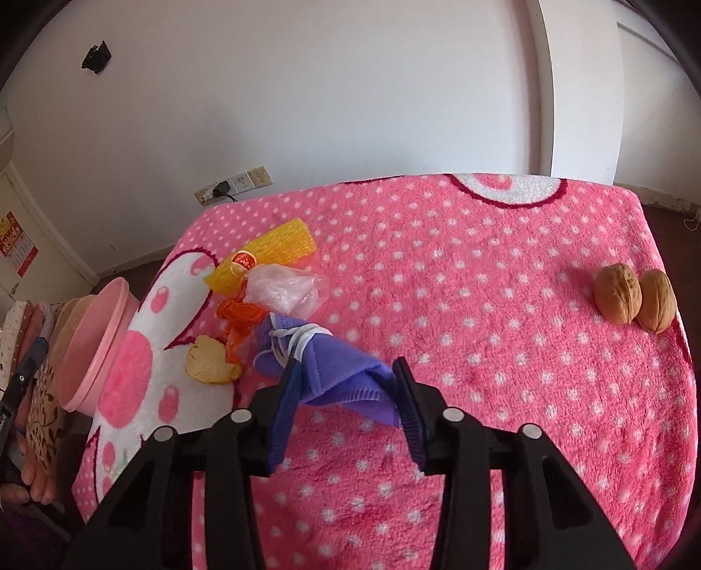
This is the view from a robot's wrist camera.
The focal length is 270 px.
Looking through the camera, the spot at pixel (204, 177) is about 96.0 centimetres away.
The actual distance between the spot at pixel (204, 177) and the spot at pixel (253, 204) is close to 94.1 centimetres.
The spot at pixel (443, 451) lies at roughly 6.6 centimetres from the camera.
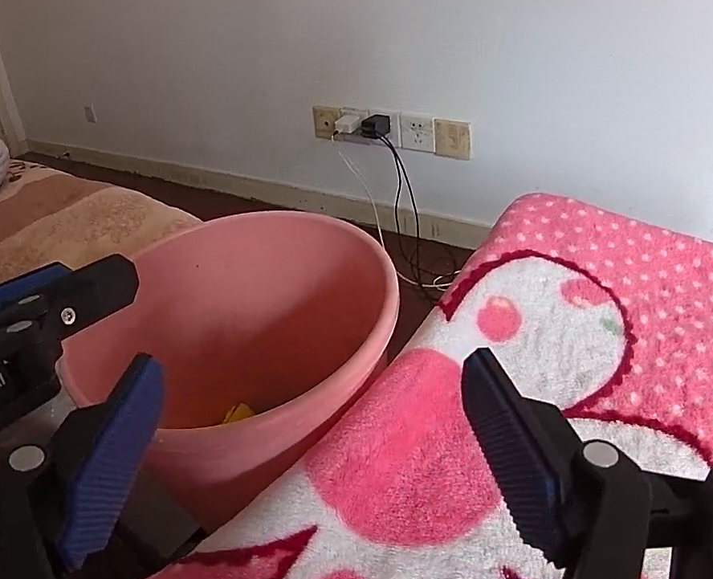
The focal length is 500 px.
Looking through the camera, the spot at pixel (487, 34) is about 85.9 centimetres away.
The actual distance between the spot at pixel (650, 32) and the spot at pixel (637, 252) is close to 64.4 centimetres.
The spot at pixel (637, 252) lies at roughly 31.6 centimetres from the camera.
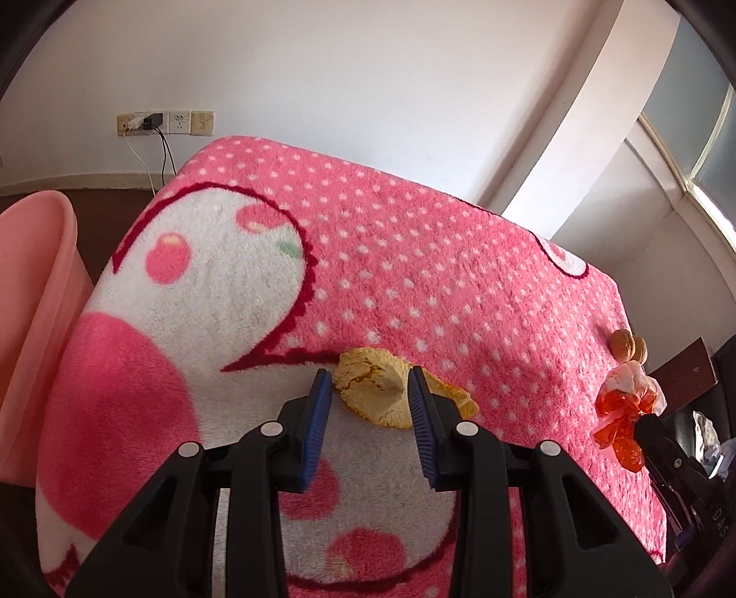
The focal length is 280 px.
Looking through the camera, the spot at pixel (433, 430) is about 7.9 centimetres away.
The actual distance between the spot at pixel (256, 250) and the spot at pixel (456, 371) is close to 13.2 centimetres.
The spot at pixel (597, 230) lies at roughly 107.3 centimetres from the camera.
